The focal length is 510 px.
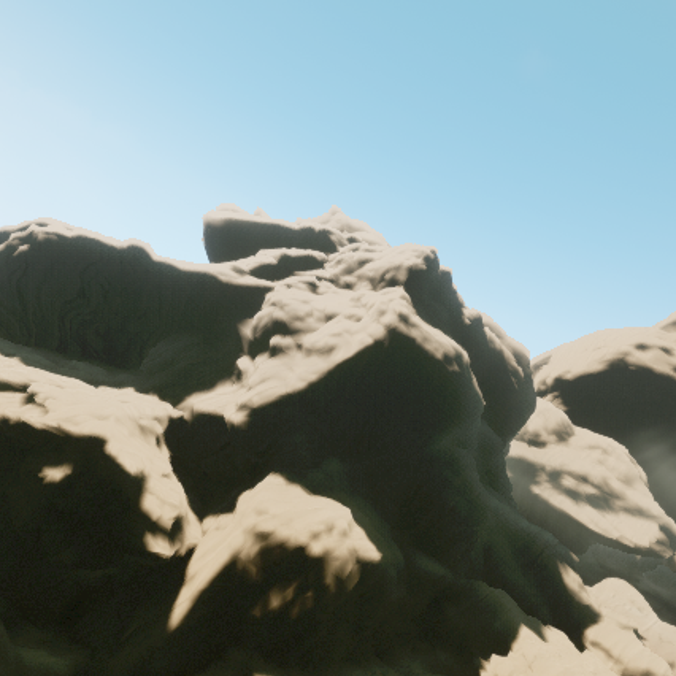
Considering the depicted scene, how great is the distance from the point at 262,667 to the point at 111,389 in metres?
21.0

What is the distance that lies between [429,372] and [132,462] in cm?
2634

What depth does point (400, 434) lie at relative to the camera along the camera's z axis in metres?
41.0

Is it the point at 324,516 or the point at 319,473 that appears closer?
the point at 324,516

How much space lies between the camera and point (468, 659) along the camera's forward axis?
29647 mm

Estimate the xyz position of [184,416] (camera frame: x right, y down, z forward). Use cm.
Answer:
(-1120, 581, 3646)

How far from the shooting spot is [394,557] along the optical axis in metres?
32.5

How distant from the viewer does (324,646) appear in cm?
2586

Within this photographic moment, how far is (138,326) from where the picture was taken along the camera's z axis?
4903 cm

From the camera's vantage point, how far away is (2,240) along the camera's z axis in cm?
4959

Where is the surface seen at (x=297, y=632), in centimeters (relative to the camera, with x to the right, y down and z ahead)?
(-212, 1554, 2549)

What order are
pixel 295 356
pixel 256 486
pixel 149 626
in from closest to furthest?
pixel 149 626 → pixel 256 486 → pixel 295 356

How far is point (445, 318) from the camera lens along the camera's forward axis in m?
56.2

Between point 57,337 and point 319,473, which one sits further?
point 57,337

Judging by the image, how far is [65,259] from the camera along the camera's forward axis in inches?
1838

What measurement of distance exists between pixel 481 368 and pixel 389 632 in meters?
40.7

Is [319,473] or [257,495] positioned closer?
[257,495]

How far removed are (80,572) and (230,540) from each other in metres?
9.29

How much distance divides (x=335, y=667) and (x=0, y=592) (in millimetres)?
17995

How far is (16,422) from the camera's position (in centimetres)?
2720

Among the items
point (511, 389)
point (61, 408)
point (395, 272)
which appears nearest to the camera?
point (61, 408)

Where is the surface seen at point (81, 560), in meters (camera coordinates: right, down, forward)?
(-13.34, 11.62, 25.13)

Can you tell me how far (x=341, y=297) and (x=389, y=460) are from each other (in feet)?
58.9
